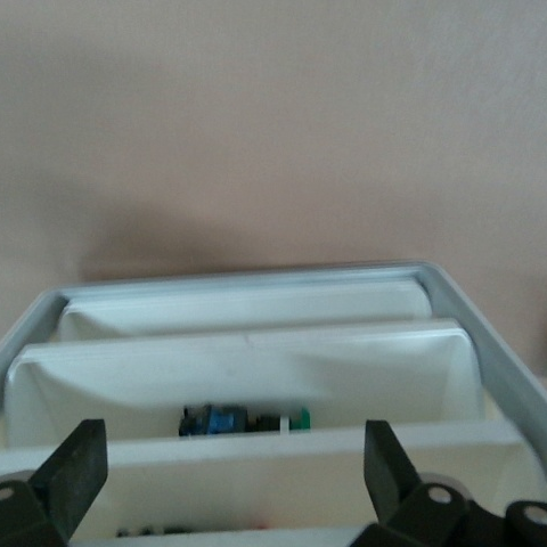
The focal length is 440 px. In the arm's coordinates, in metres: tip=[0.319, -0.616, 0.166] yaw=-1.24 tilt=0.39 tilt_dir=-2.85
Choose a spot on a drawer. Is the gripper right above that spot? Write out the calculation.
Drawer: at (237, 382)
Spot straight below the gripper: (251, 254)
Error right in the image ≈ -0.006 m
Error up in the image ≈ -0.041 m
Image right, in the arm's axes = (cos(yaw), sin(yaw)) = (cos(-1.24), sin(-1.24)) = (0.325, -0.946)
Image up, in the arm's axes = (-sin(yaw), cos(yaw)) = (0.946, 0.325)
Move = error right × image right + error up × image up = -0.006 × (0.325, -0.946) + (-0.041) × (0.946, 0.325) = (-0.041, -0.008) m
Goal = tip + move = (0.319, -0.616) + (-0.041, -0.008) = (0.278, -0.624) m
Distance to move = √((-0.041)² + (-0.008)²) = 0.042 m
Lined up (within 0.02 m)? 0.042 ≥ 0.02, so no
